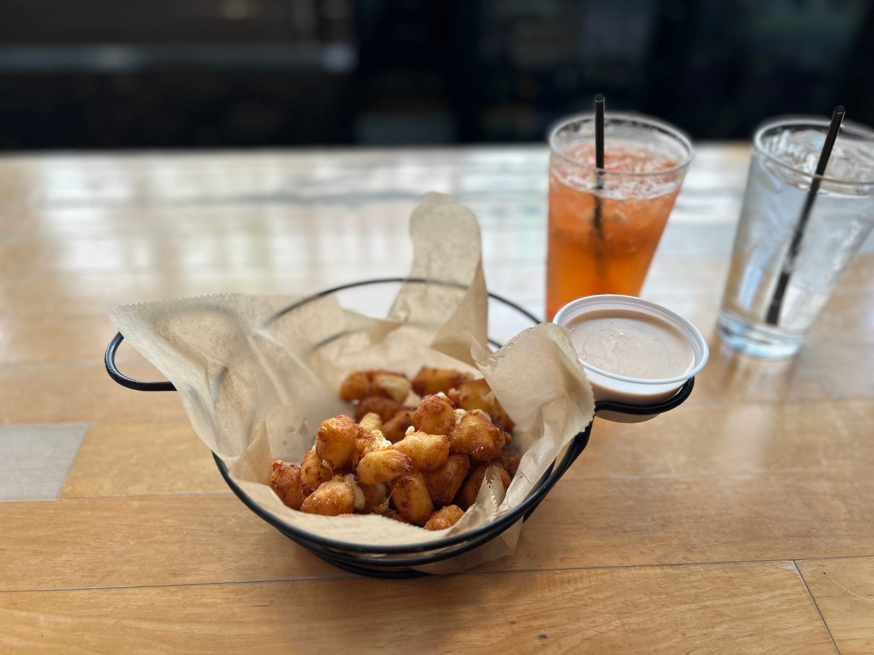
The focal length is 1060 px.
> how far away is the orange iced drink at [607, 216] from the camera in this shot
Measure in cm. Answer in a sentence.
The range from the camera to the orange iced drink at [607, 216] is 62.3 centimetres.
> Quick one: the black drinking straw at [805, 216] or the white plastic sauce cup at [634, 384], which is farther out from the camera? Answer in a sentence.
Between the black drinking straw at [805, 216] and the white plastic sauce cup at [634, 384], the one that lies farther from the camera is the black drinking straw.
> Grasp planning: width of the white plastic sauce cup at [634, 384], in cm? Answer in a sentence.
From the image, the width of the white plastic sauce cup at [634, 384] is estimated at 6.3 centimetres.
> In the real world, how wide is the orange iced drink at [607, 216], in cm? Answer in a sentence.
To grasp the orange iced drink at [607, 216], the gripper must open about 7.2 centimetres.
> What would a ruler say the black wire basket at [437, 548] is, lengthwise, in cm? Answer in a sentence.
At full length, the black wire basket at [437, 548] measures close to 26.2 centimetres.
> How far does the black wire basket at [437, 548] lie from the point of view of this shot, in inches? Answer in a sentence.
Relative to the camera, the black wire basket at [437, 548] sits at a depth of 18.5 inches.
